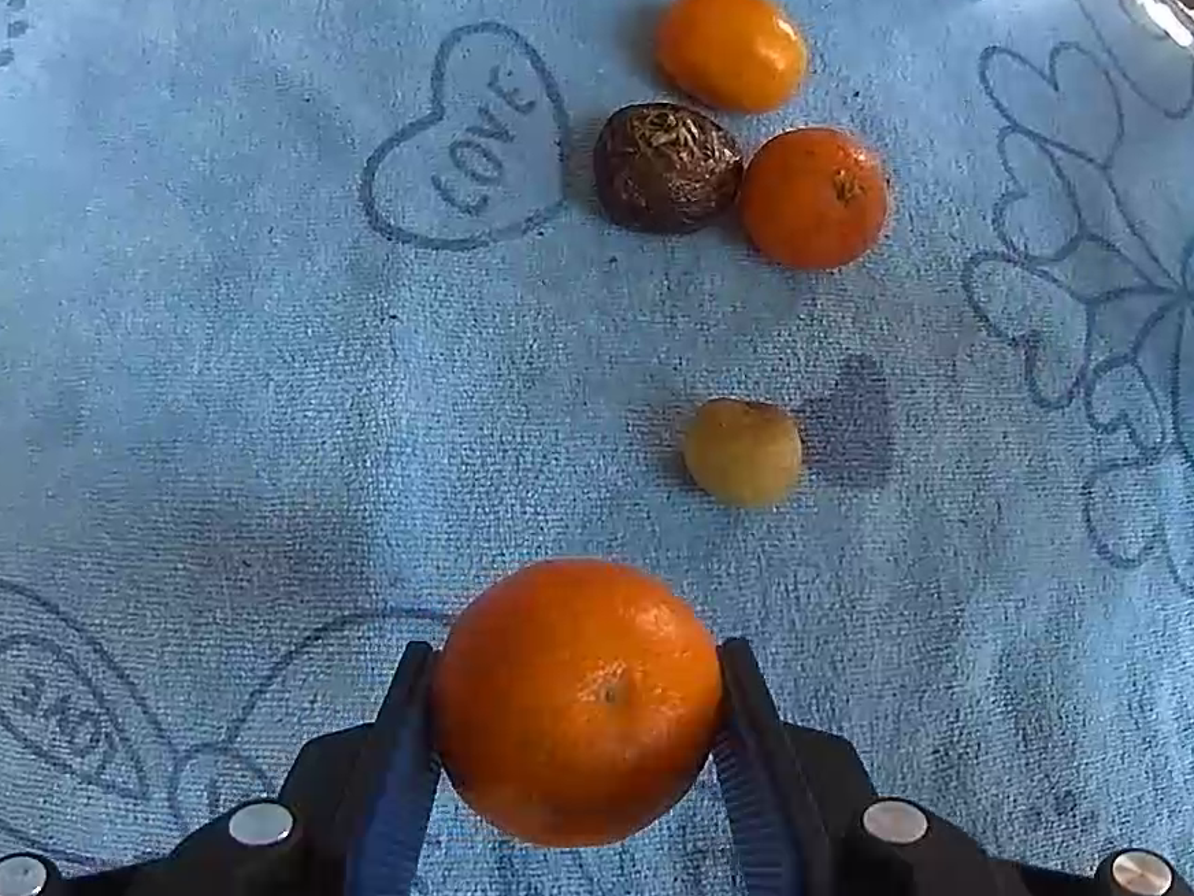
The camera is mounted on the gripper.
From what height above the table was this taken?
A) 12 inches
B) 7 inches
B
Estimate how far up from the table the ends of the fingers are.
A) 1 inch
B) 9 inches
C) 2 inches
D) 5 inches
C
